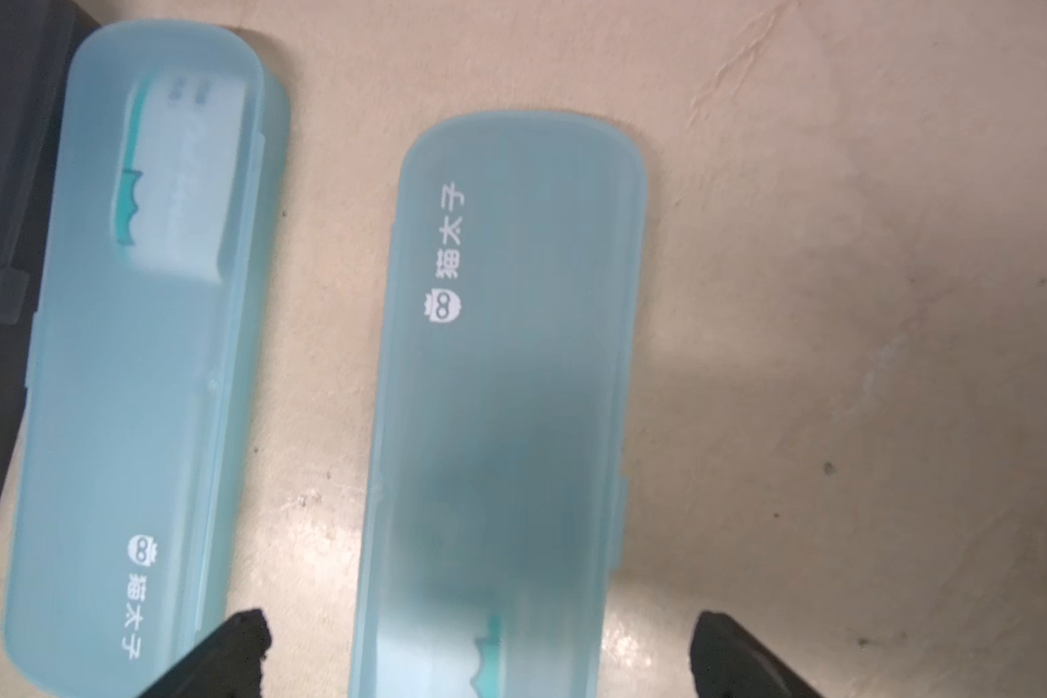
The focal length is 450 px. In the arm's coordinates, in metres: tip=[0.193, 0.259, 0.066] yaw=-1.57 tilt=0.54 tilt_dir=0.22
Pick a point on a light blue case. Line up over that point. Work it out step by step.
Light blue case: at (497, 488)
Spot straight below the gripper: (498, 578)
Offset right in the image ~ 0.000 m
Offset up in the image ~ 0.025 m
Image right, in the arm's axes = (cos(yaw), sin(yaw)) = (cos(-1.57), sin(-1.57)) = (0.001, -1.000)
Image up, in the arm's axes = (-sin(yaw), cos(yaw)) = (1.000, 0.001)
Move = offset right * image right + offset up * image up = 0.000 * (0.001, -1.000) + 0.025 * (1.000, 0.001) = (0.025, 0.000) m
Goal = tip + move = (0.193, 0.259) + (0.025, 0.000) = (0.218, 0.259) m
Distance to move = sqrt(0.025**2 + 0.000**2) = 0.025 m
Lined up before moving (within 0.02 m)? 0.025 >= 0.02, so no
